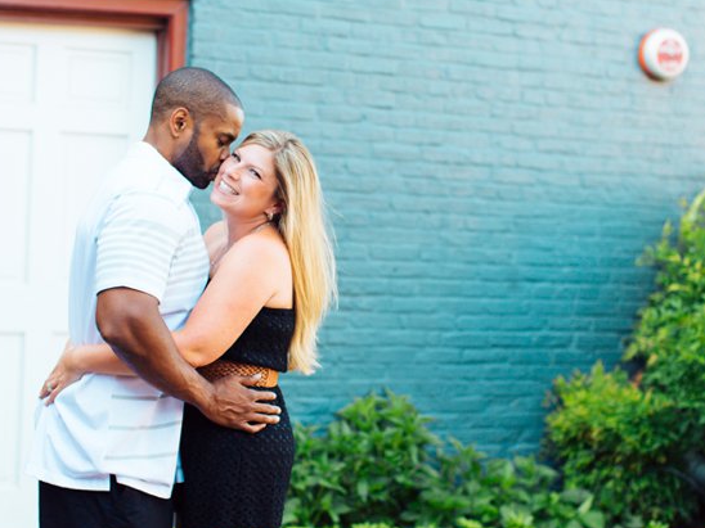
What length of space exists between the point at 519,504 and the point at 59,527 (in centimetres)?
304

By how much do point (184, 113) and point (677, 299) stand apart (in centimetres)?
358

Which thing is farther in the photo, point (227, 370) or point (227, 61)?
point (227, 61)

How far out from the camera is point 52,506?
264 centimetres

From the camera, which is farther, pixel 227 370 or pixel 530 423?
pixel 530 423

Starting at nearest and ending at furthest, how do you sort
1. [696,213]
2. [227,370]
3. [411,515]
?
[227,370], [411,515], [696,213]

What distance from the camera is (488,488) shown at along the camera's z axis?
529cm

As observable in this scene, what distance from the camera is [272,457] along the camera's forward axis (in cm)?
271

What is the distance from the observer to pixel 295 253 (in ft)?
9.06

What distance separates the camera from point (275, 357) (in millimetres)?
2773

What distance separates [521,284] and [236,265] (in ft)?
11.0

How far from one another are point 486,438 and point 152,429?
11.1 feet

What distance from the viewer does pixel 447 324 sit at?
5.67m

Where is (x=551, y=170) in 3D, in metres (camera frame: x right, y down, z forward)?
(1.05, -0.50, 5.83)

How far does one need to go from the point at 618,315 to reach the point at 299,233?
11.9 feet

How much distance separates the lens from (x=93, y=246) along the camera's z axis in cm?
264

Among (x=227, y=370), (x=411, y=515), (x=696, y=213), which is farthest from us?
(x=696, y=213)

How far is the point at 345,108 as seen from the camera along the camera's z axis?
5434 millimetres

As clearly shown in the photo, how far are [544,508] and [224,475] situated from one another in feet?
9.45

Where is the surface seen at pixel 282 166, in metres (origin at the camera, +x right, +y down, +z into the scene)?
(-0.18, -0.25, 2.77)

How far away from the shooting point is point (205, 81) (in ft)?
9.17

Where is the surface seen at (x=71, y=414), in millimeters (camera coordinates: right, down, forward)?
(-667, 357, 2636)
